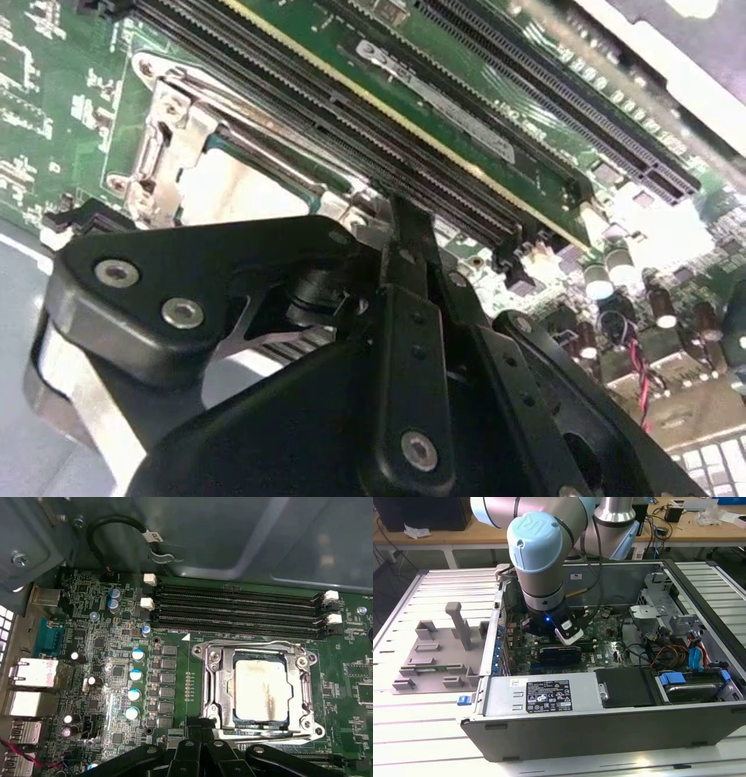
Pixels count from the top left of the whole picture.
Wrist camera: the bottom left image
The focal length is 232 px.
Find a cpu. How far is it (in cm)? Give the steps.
Pixel: (261, 691)
Edges: (263, 660), (263, 721)
Span in the image = 721 - 660 = 61 px
Real span ≈ 4.5 cm
Distance = focal length × real span / span in the image = 232 × 4.5 / 61 = 17.1 cm
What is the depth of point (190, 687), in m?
0.17
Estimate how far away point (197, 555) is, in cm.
17.6
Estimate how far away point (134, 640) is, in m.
0.18
